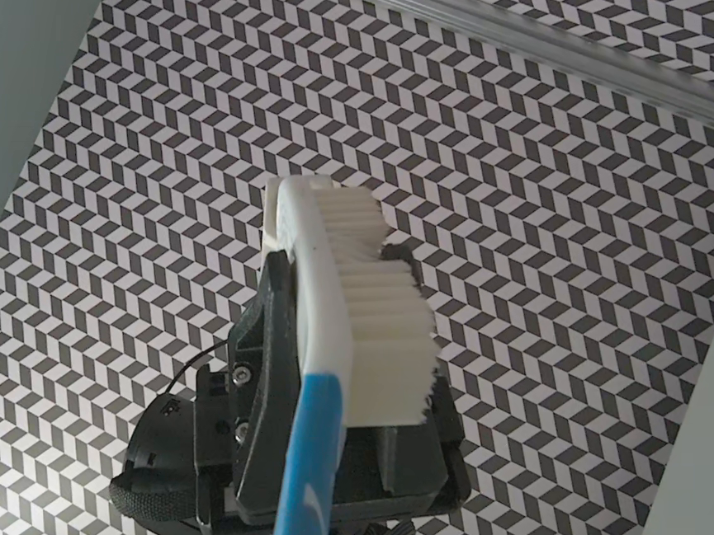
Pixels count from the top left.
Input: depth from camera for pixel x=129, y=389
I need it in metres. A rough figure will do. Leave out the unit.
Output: 0.68
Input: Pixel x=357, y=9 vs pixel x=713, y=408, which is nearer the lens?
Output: pixel x=713, y=408
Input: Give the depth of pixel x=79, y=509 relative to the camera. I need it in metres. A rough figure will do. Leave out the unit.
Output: 0.65
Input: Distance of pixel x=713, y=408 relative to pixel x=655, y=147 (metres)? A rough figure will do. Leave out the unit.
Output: 0.32
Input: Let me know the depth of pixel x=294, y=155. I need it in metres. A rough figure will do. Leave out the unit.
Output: 0.76
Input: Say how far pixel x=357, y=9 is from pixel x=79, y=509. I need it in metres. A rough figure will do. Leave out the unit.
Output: 0.73
